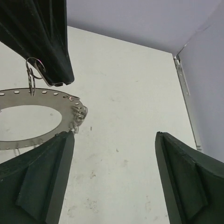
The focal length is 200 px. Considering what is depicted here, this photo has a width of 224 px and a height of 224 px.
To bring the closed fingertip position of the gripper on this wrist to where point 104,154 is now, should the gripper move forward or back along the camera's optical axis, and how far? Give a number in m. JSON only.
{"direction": "forward", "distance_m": 0.384}

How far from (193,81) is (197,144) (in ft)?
0.842

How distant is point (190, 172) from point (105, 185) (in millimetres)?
443

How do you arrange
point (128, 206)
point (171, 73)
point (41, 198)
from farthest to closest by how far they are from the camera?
1. point (171, 73)
2. point (128, 206)
3. point (41, 198)

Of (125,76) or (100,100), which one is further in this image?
(125,76)

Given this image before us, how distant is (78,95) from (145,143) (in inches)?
9.61

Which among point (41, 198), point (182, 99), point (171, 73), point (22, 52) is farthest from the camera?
point (171, 73)

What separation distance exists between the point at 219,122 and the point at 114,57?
1.361 ft

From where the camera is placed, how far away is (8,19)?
13.0 cm

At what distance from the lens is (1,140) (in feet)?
1.516

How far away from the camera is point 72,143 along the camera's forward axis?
0.501ft

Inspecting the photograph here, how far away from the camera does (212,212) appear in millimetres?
64

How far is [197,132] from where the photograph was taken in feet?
2.300

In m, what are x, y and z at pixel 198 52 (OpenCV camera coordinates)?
(0.337, -0.232, 0.778)

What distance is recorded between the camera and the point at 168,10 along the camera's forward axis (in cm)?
70.2

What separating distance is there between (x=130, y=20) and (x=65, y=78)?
0.656 metres

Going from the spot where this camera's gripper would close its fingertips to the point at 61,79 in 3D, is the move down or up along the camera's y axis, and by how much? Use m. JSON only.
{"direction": "up", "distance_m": 0.045}

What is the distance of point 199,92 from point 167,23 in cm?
28.7

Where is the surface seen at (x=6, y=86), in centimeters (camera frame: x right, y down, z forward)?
(-27.3, -6.4, 52.9)

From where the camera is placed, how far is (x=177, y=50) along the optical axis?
0.874m

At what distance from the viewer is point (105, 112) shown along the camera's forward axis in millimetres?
600

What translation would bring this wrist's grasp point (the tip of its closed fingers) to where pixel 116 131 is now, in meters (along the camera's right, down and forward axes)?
(0.012, 0.039, 0.430)

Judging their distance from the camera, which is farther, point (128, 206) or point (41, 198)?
point (128, 206)

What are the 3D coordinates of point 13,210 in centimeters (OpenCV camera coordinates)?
(-3.2, 3.2, 6.6)

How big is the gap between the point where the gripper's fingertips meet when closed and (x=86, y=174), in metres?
0.372

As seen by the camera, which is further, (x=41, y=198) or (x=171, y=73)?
(x=171, y=73)

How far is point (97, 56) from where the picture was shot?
69.9 centimetres
